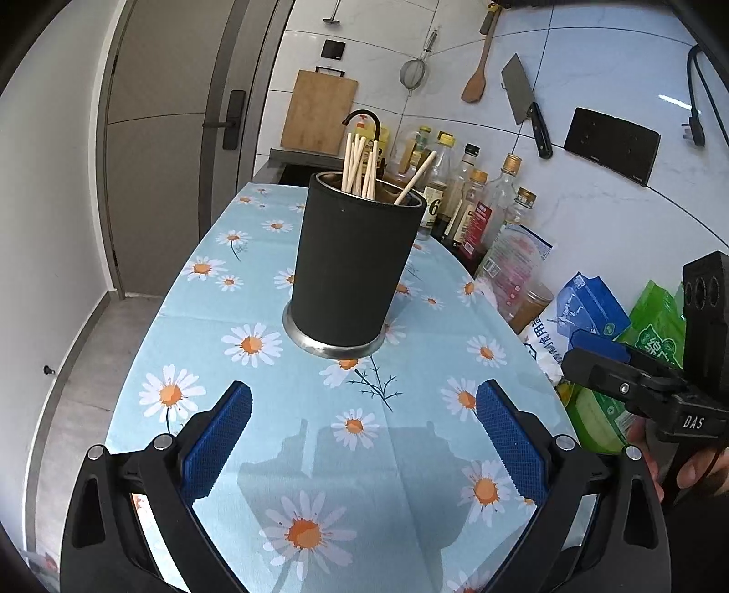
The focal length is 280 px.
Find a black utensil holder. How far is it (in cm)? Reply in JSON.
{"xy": [352, 264], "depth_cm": 22.8}
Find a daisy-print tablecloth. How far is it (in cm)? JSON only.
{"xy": [273, 433], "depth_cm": 19.9}
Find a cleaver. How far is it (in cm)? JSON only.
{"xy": [524, 103], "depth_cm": 38.8}
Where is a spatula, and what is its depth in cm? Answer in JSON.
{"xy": [476, 77], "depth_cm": 52.6}
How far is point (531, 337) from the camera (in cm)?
32.4
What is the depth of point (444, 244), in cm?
60.1
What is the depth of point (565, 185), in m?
0.346
